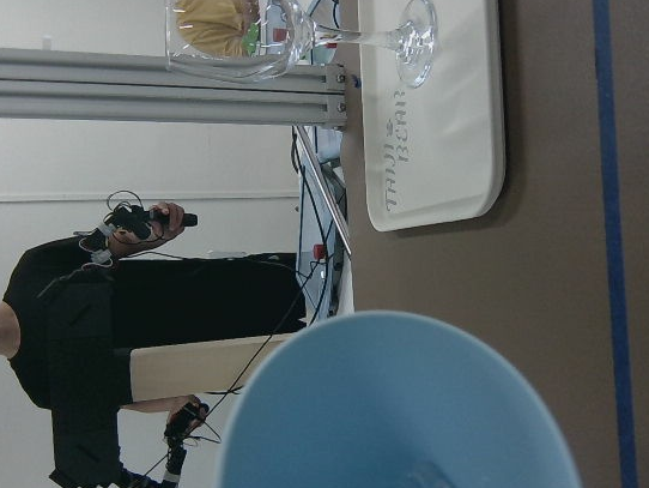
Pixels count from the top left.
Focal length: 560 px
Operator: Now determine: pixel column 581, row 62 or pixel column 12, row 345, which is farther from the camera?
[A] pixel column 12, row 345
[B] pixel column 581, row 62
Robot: [A] pixel column 12, row 345
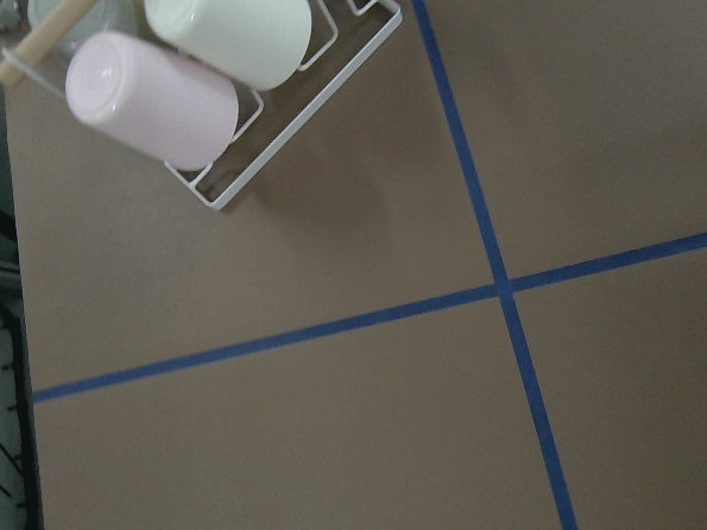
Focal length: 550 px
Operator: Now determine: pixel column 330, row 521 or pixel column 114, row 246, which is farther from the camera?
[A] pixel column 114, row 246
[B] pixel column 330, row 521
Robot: [A] pixel column 114, row 246
